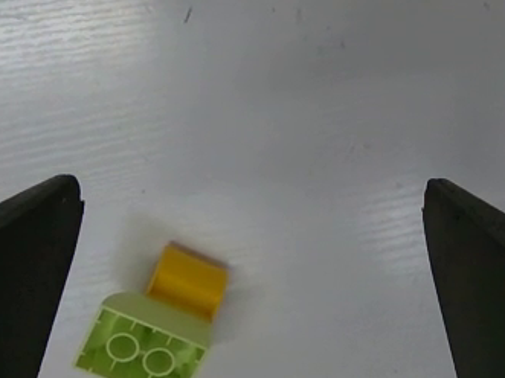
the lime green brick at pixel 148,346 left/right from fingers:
left by 45mm
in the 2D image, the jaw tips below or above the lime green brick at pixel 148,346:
above
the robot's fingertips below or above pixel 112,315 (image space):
above
